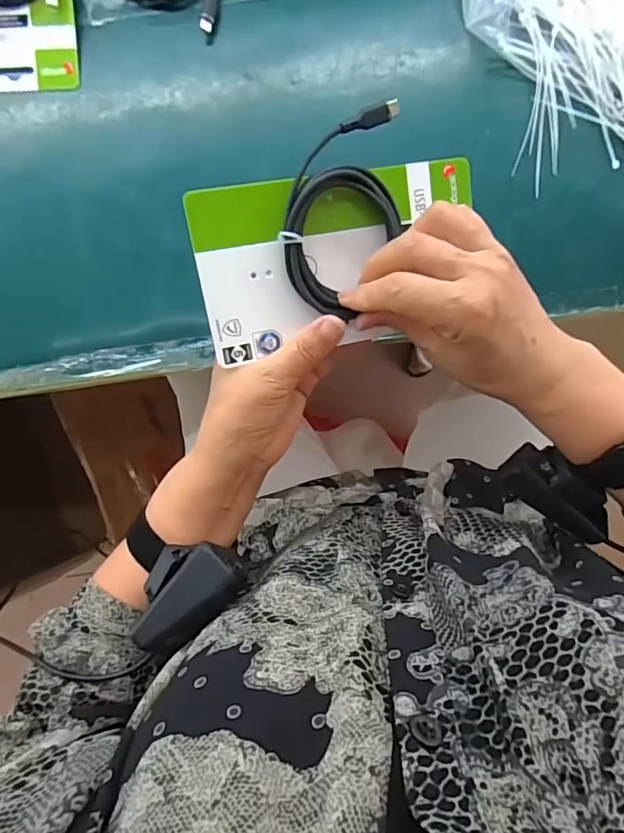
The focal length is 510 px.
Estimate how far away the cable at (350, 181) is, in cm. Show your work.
Edge pixels: (398, 102), (296, 292)
Actual span ~ 12.8 cm
Apparent span = sqrt((398 - 296)**2 + (292 - 102)**2) = 216 px
Distance from the camera = focal length * actual span / apparent span = 510 * 12.8 / 216 = 30.2 cm
